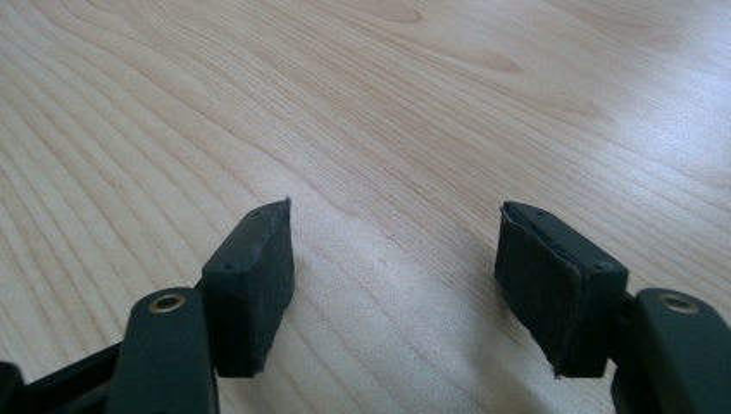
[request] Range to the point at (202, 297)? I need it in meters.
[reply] 0.064 meters
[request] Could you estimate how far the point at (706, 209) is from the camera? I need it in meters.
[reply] 0.118 meters
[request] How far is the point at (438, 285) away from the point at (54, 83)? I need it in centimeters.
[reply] 16.7 centimeters
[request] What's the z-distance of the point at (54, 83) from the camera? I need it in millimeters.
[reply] 148 millimeters
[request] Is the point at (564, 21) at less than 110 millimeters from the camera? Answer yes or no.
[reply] no
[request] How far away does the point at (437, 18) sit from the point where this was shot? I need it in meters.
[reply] 0.170 meters
